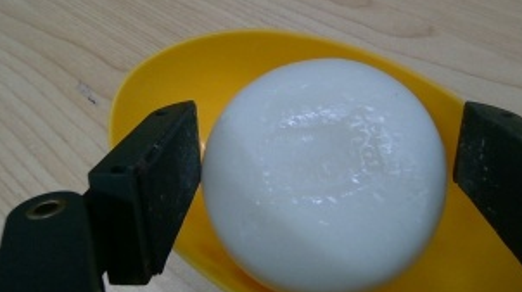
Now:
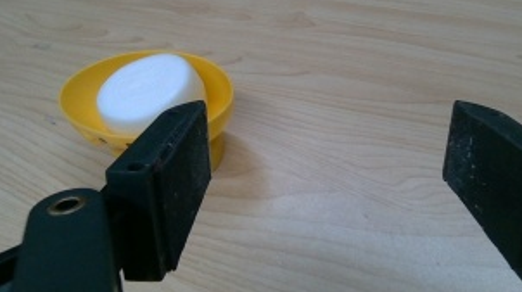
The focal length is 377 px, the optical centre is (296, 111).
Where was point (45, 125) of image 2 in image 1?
[78, 101]
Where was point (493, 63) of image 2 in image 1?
out of view
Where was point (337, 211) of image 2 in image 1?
out of view
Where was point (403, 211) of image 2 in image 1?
out of view
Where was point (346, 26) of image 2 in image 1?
out of view
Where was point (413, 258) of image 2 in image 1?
out of view
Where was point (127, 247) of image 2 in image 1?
on the gripper
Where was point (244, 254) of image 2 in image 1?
out of view
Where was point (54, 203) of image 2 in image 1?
on the gripper
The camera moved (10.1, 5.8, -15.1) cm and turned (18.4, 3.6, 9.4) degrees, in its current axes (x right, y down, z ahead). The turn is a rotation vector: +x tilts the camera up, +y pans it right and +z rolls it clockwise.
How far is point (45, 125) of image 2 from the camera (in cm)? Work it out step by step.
Match in image 1: (78, 101)
Lens distortion: small
Corrected for the turn = (78, 101) rotated by (-18.4, -3.6, -9.4) degrees = (42, 270)
Disparity in y = 270 - 125 = 145 px
Pixels from centre = 270 - 111 = 159 px
Depth = (focal length * move down - pixels from centre * move ahead) / disparity = (377 * 5.8 - 159 * (-15.1)) / 145 = (2186.6 - (-2400.9)) / 145 = 4587.5 / 145 = 31.6 cm
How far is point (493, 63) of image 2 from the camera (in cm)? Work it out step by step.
Match in image 1: out of view, so can't triangulate
Depth by eye ~ 29.4 cm
